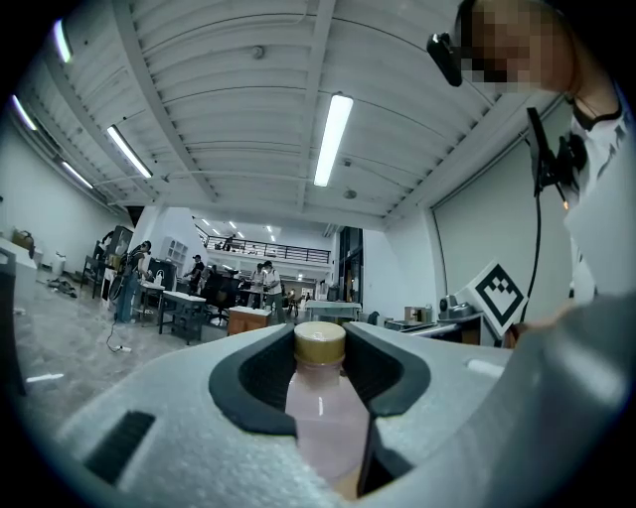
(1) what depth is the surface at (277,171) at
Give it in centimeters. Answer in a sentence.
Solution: From where the picture was taken, the surface at (277,171) is about 212.2 cm away.
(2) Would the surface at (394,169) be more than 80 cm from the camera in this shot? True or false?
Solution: true
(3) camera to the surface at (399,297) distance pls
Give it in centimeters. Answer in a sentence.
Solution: The camera is separated from the surface at (399,297) by 243.9 cm.
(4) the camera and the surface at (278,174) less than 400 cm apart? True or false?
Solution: true
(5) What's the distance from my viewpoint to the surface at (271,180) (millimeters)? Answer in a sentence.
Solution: The camera is separated from the surface at (271,180) by 2308 mm.
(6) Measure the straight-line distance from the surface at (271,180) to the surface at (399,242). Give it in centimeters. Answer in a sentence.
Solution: The distance separating the surface at (271,180) and the surface at (399,242) is roughly 257.7 cm.
